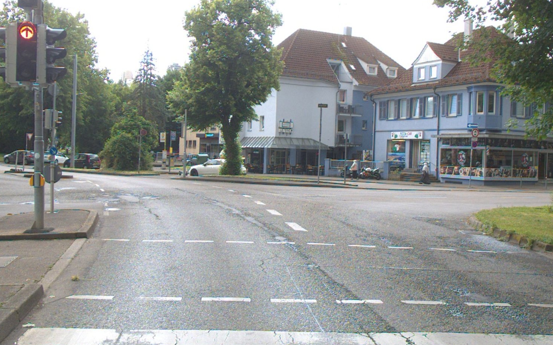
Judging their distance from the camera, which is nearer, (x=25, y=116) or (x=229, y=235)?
(x=229, y=235)

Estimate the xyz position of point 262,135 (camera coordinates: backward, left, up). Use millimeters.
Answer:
(-58919, 1390, 3484)

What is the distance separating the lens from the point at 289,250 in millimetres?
9556

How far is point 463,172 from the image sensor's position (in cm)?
4529

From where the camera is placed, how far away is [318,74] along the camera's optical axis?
5830cm

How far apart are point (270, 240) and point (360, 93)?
51844 mm

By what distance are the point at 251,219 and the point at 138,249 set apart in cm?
499

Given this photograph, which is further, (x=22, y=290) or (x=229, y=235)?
(x=229, y=235)

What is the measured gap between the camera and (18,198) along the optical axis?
61.5ft

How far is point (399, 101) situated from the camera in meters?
52.1

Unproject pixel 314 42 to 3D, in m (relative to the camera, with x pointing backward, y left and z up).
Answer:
(-62.90, -3.97, 13.05)

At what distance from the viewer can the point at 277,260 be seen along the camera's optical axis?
8.57 metres

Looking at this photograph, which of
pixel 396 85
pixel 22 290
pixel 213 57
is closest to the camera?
pixel 22 290

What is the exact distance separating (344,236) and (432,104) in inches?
1546

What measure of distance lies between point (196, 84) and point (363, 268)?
92.7ft

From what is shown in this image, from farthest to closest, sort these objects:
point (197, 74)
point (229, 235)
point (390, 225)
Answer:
point (197, 74) > point (390, 225) > point (229, 235)

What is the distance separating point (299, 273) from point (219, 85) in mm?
29582

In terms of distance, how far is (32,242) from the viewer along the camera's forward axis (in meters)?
9.71

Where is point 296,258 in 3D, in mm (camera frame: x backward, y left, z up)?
(-8849, -292, -1195)

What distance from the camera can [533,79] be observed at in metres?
14.4

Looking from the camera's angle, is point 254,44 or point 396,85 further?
point 396,85

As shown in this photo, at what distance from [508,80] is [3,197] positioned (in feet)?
49.8

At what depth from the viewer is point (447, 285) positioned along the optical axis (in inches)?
291
